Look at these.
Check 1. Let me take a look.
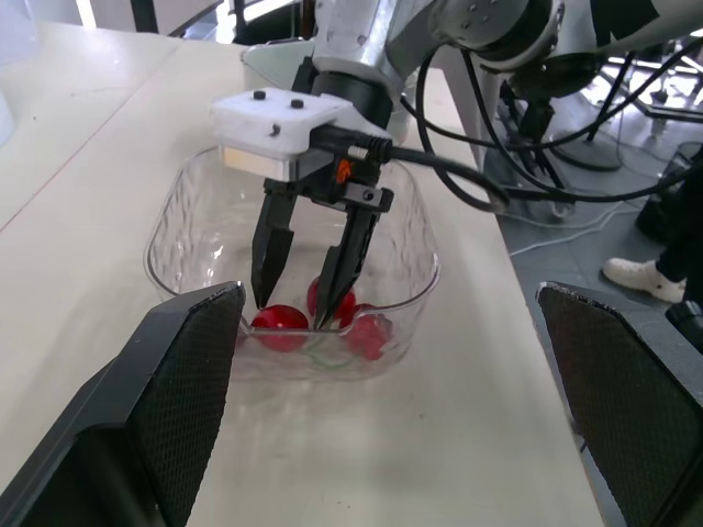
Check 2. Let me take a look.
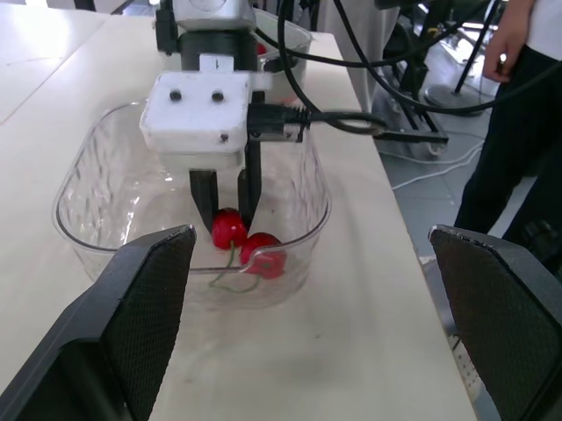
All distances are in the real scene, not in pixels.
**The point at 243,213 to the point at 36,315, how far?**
0.143 meters

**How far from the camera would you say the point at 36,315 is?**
0.209 meters

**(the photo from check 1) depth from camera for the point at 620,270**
1.456 meters

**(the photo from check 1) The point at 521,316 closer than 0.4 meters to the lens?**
Yes

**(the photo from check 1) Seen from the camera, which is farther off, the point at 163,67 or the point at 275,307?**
The point at 163,67

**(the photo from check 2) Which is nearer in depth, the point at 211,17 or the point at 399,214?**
The point at 211,17

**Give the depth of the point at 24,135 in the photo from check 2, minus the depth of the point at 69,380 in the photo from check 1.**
0.103 meters

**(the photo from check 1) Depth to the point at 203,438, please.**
0.076 meters

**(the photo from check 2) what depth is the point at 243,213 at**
0.247 meters

